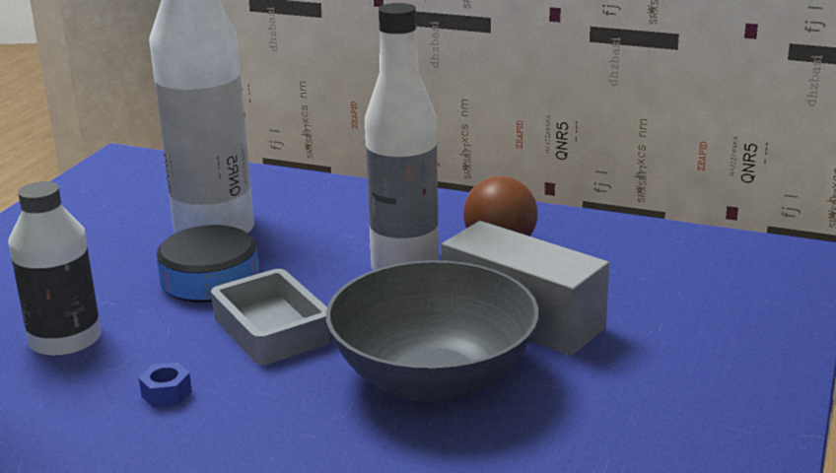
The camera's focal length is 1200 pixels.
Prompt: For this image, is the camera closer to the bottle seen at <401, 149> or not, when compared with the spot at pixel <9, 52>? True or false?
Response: true

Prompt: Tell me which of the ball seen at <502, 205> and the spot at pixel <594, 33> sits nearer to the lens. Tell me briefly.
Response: That would be the ball seen at <502, 205>.

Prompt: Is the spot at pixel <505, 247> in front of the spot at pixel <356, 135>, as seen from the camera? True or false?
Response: true

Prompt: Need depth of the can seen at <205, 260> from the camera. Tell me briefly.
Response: Maybe 1.000 m.

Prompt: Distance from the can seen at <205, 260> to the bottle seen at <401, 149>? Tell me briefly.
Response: Looks like 0.188 m.

